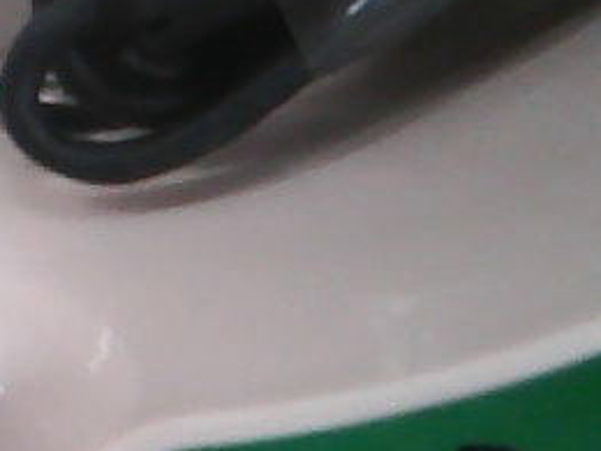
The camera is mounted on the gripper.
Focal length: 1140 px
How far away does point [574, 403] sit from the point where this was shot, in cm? 19.5 cm.
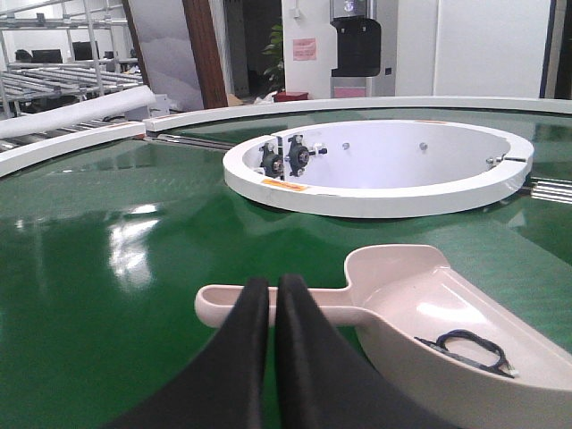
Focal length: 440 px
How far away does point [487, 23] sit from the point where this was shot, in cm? 324.3 cm.
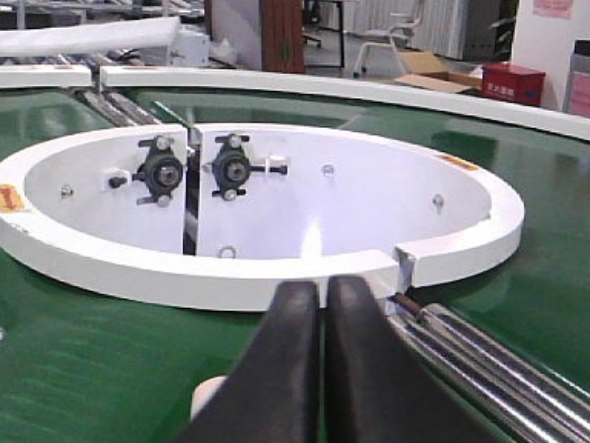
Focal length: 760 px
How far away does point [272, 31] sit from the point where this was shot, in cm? 208.6 cm.
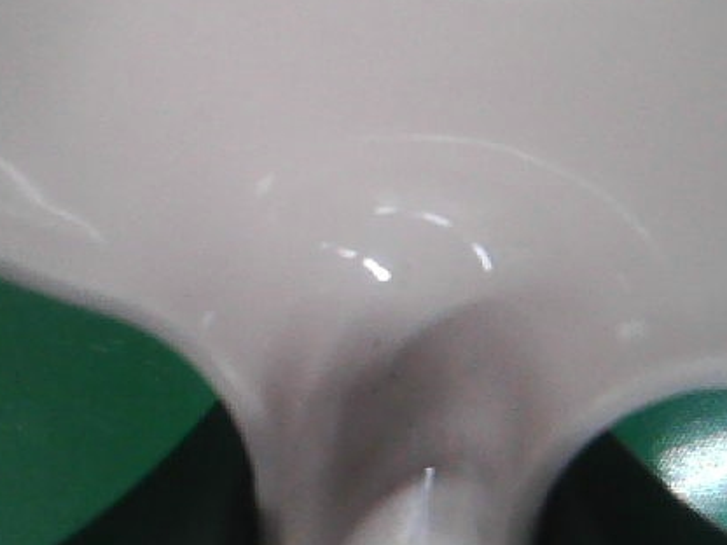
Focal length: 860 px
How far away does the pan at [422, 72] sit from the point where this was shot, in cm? 13.0 cm.
